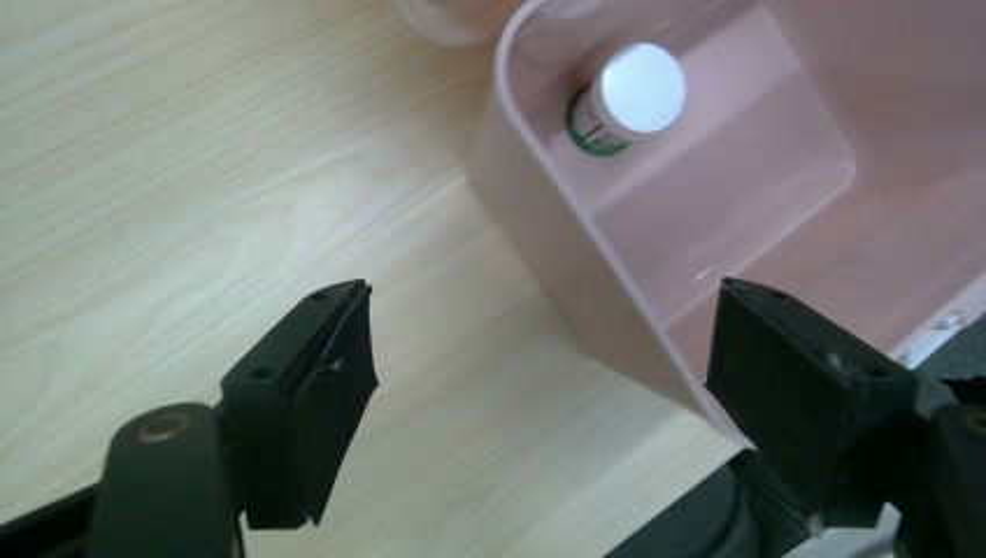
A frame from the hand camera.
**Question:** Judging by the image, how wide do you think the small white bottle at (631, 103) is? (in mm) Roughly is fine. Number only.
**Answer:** 36

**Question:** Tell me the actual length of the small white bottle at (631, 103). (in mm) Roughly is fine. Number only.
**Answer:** 63

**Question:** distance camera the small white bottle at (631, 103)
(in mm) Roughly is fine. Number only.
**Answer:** 223

